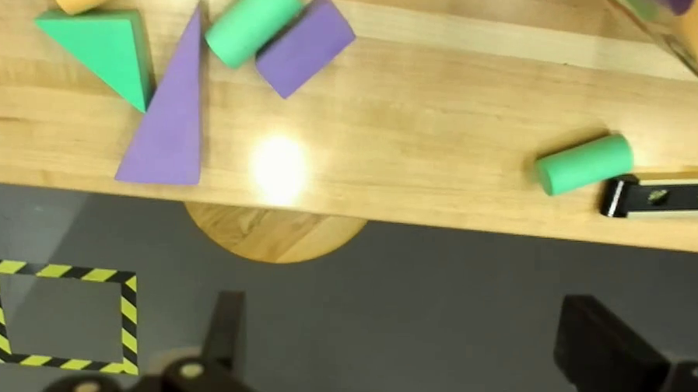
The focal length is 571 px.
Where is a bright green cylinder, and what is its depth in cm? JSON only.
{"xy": [584, 163], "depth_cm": 51.2}
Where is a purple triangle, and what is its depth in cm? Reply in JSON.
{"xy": [170, 120], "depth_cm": 47.2}
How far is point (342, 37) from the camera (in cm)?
44.0
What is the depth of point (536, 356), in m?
2.098
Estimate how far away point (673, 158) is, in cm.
55.0
